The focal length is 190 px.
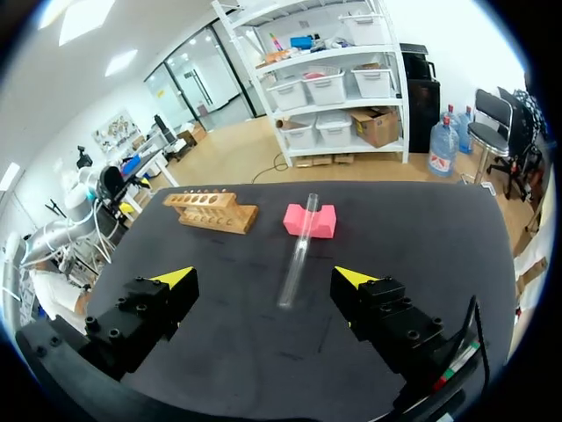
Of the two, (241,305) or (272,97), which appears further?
(272,97)

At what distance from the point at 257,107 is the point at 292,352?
3939 mm

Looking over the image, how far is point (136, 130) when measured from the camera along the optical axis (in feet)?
11.26

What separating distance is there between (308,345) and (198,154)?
3.55 m

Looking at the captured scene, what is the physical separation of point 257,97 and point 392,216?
374.1 centimetres

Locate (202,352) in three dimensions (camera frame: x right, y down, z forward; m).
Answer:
(-0.112, 0.248, 0.221)

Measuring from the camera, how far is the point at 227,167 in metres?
2.39

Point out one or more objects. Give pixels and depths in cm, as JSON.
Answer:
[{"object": "tube", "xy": [299, 251], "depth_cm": 30.4}]

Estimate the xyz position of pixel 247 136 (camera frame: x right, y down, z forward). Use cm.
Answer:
(-37.0, -111.6, 289.8)

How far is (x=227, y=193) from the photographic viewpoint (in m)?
0.34

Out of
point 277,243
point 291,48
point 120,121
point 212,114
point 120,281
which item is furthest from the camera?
point 212,114

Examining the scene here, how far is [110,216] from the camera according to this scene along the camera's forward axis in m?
1.61

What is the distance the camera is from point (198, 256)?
0.38 metres

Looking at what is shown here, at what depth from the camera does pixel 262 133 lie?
278.5 centimetres

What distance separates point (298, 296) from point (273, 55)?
1.54 metres

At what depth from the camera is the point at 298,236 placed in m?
0.33

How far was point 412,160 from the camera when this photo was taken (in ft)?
4.16

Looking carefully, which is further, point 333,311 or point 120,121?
point 120,121
